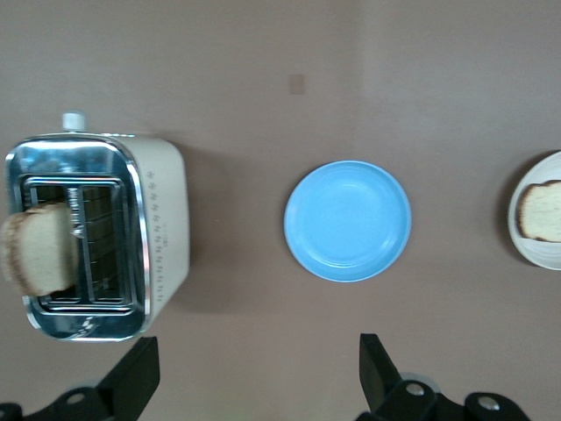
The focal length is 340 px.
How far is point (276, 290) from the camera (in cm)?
58.7
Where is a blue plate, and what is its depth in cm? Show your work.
Location: (347, 215)
Edges: (284, 221), (410, 221)
Apparent span = 410 - 284 = 126 px
True span ≈ 20.1 cm
Depth = focal length · true span / apparent span = 340 · 20.1 / 126 = 54.2 cm
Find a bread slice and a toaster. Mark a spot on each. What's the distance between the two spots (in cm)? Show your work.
Bread slice: at (38, 241), depth ≈ 36.0 cm
Toaster: at (121, 183), depth ≈ 37.0 cm
Offset across the image ≈ 10.6 cm
Depth offset = 37.0 - 36.0 = 1.0 cm
Total distance = √(offset across the image² + depth offset²) = √(10.6² + 1.0²) = 10.6 cm
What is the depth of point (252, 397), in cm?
63.1
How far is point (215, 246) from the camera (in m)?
0.573
